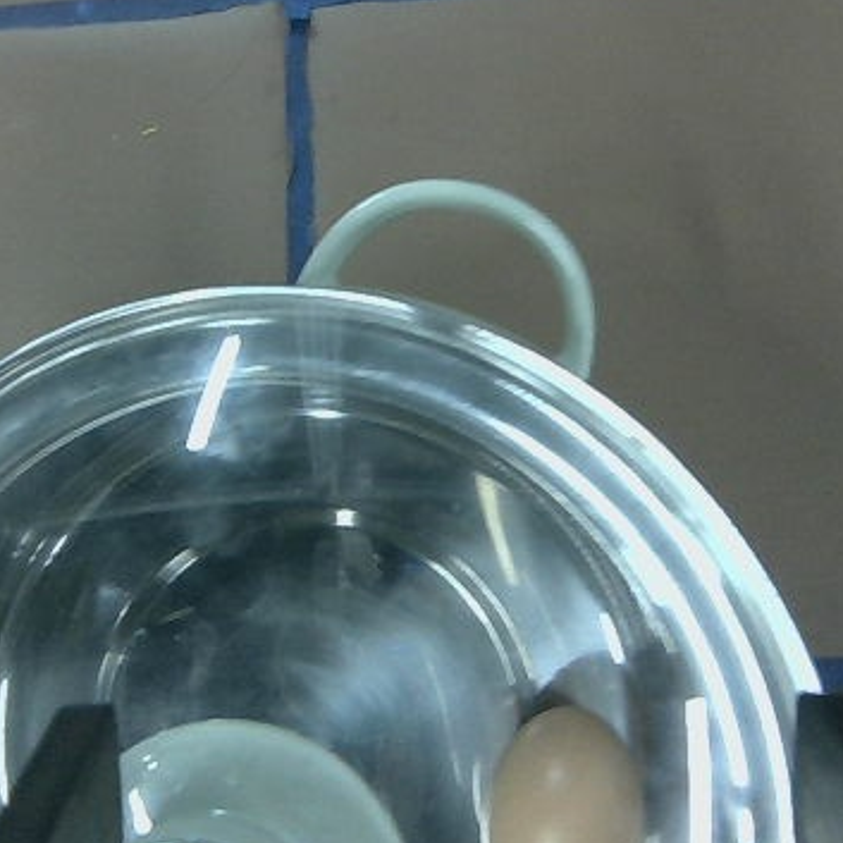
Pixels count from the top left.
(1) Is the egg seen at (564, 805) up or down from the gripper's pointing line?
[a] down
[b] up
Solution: a
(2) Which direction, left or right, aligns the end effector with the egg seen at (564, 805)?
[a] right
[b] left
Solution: a
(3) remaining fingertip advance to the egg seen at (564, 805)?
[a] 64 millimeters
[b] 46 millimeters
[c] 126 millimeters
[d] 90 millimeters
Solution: c
